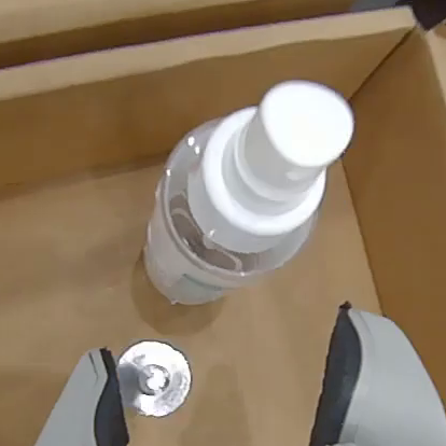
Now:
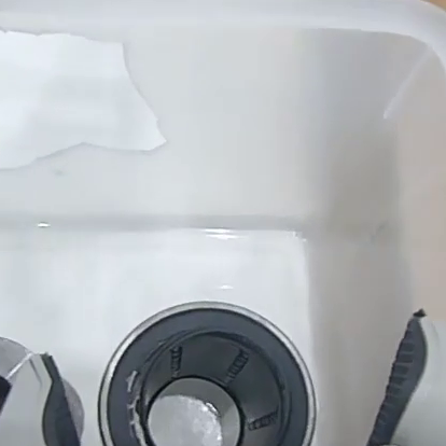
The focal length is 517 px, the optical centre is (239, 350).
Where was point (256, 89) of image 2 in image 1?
out of view
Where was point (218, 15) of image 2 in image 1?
out of view
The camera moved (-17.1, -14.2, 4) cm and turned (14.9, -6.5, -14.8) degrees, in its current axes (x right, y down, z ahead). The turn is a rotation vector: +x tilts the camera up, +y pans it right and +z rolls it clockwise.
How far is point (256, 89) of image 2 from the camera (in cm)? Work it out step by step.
In image 1: out of view, so can't triangulate
Depth by eye ≈ 13.7 cm
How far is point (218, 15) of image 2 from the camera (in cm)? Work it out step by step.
In image 1: out of view, so can't triangulate
Depth by eye ≈ 11.5 cm
